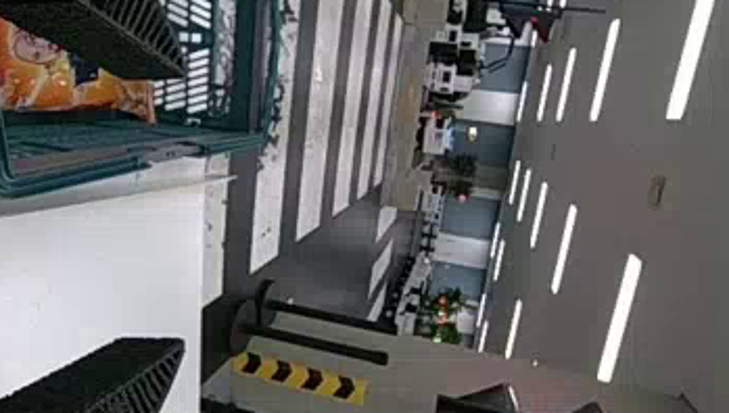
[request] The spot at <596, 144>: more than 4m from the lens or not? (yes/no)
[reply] yes
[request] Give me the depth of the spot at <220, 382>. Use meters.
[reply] about 2.51m
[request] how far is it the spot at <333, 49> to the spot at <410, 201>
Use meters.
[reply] about 3.52m
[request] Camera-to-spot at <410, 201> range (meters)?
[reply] about 6.68m
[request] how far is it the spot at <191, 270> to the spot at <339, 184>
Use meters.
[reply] about 3.66m
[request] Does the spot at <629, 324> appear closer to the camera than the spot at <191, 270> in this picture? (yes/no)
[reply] no
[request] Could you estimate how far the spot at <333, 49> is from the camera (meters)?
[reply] about 3.48m
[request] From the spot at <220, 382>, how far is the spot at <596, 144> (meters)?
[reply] about 5.12m
